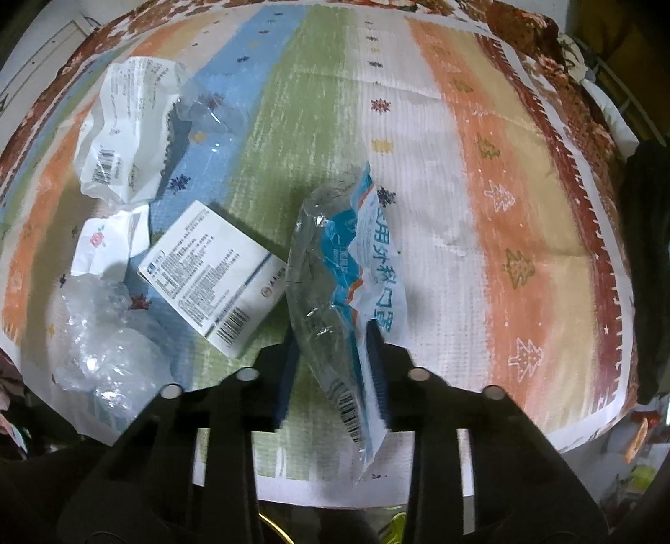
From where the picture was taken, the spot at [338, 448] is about 14.7 centimetres away.
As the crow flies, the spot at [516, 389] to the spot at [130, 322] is 29.6 centimetres.
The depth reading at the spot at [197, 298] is 14.8 centimetres.
